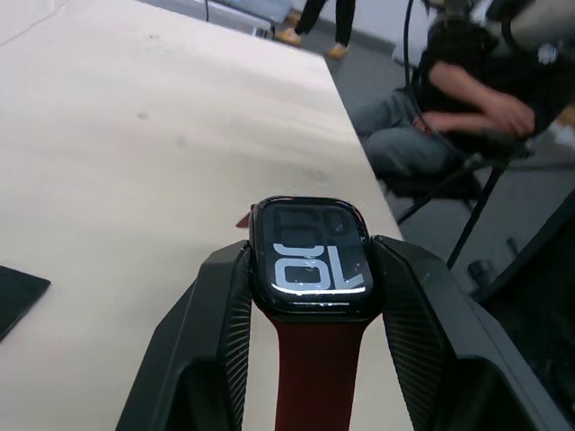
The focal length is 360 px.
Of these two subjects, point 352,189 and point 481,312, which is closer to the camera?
point 481,312

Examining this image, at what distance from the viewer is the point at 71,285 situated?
19.4 cm

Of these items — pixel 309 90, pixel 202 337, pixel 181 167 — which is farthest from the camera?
pixel 309 90

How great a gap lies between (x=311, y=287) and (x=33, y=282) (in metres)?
0.17

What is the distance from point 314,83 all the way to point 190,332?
1.875 ft

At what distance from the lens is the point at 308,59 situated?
69.6cm

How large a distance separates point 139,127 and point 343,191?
200mm

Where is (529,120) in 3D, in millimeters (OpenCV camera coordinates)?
(653, -260, 908)

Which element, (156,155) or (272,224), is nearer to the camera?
(272,224)

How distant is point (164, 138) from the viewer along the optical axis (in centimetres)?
31.8

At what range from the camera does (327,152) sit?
1.301 ft

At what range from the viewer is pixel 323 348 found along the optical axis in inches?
3.52

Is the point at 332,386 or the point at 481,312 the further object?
the point at 332,386

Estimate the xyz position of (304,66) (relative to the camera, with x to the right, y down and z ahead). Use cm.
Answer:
(4.0, -27.6, 63.6)

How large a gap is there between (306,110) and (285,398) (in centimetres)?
42.3

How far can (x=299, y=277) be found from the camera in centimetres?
8.7

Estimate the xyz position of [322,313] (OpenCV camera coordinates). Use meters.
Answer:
(0.010, 0.022, 0.084)

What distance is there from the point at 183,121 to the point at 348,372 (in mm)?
313

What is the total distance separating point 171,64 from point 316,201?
0.42m

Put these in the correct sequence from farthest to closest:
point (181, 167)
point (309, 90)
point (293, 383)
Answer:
point (309, 90) > point (181, 167) > point (293, 383)

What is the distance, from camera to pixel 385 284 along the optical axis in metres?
0.09

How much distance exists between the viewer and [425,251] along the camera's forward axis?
0.276ft

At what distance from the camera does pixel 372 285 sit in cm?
8.8
